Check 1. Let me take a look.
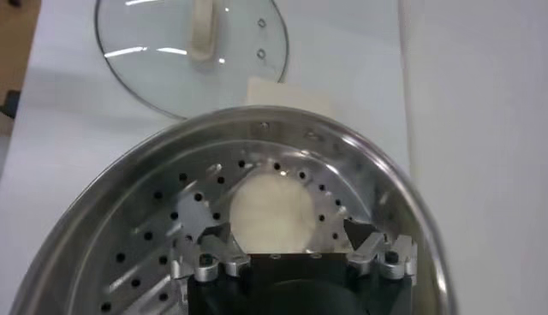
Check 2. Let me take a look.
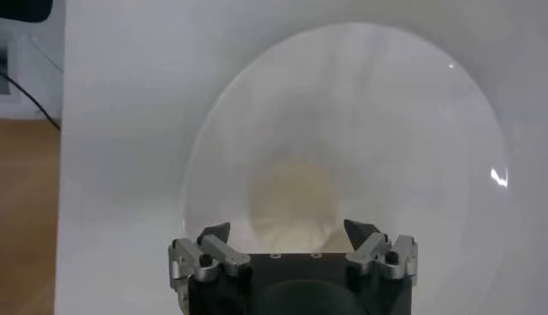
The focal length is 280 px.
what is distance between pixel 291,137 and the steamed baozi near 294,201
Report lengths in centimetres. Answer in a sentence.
The estimated distance from the steamed baozi near 294,201 to pixel 291,137 is 5.6 cm.
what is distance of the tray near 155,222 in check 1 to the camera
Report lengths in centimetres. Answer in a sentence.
Seen from the camera, the tray near 155,222 in check 1 lies at a depth of 23.8 cm.
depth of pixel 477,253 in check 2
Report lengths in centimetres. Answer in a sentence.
The distance from the camera to pixel 477,253 in check 2 comes out to 28.7 cm.
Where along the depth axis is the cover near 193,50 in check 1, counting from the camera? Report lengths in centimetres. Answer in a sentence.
Looking through the camera, the cover near 193,50 in check 1 is about 40.8 cm away.
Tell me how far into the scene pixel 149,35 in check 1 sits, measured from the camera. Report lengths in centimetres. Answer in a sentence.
The distance from the camera to pixel 149,35 in check 1 is 41.2 cm.
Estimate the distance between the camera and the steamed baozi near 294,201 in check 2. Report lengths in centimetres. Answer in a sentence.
The distance between the lens and the steamed baozi near 294,201 in check 2 is 25.2 cm.
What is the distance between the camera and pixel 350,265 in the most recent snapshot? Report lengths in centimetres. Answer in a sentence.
The camera is separated from pixel 350,265 in the most recent snapshot by 15.6 cm.
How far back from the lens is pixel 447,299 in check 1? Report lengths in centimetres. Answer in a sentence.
The camera is separated from pixel 447,299 in check 1 by 22.6 cm.
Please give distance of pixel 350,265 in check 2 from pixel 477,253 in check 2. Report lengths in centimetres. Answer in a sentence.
Pixel 477,253 in check 2 lies at a distance from pixel 350,265 in check 2 of about 21.4 cm.
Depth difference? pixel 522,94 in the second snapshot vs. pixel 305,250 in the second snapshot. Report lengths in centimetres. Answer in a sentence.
The camera's distance to pixel 522,94 in the second snapshot is greater than its distance to pixel 305,250 in the second snapshot by 4.6 cm.
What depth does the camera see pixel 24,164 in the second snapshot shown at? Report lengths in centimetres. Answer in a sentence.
The z-distance from the camera to pixel 24,164 in the second snapshot shown is 89.3 cm.
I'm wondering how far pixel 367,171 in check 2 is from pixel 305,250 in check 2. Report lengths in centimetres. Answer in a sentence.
The 3D distance between pixel 305,250 in check 2 and pixel 367,171 in check 2 comes to 9.3 cm.
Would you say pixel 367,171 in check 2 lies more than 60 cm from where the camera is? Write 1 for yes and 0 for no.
0
